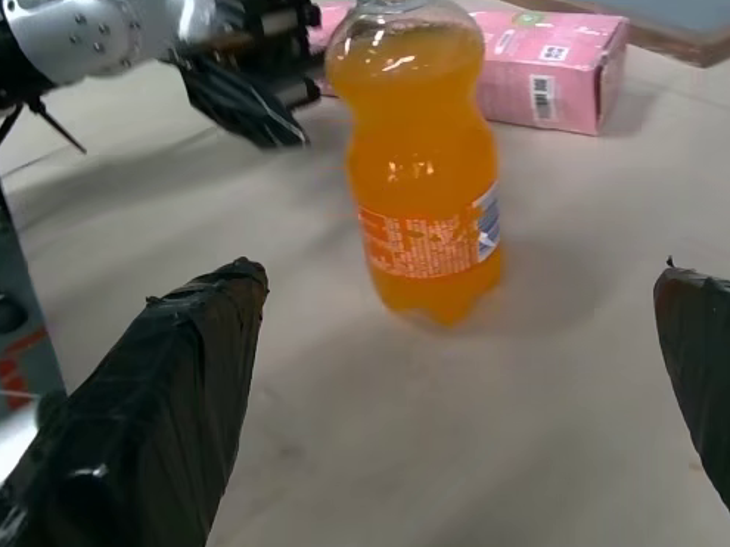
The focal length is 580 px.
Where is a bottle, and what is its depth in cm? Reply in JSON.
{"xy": [418, 177], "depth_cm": 21.2}
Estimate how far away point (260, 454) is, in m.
0.208
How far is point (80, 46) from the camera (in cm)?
31.3
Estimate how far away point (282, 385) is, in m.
0.231
